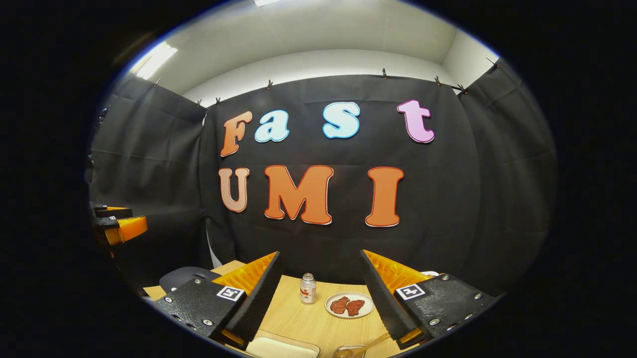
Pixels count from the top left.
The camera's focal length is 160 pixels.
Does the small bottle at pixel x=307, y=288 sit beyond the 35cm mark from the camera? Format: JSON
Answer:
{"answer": true}
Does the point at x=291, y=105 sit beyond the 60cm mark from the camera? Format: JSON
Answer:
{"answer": true}
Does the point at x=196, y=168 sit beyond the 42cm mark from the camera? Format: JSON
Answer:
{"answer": true}
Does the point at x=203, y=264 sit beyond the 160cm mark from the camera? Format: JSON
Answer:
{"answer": false}
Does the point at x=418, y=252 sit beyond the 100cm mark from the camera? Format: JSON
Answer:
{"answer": false}
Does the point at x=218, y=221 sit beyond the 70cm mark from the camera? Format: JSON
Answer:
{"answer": true}
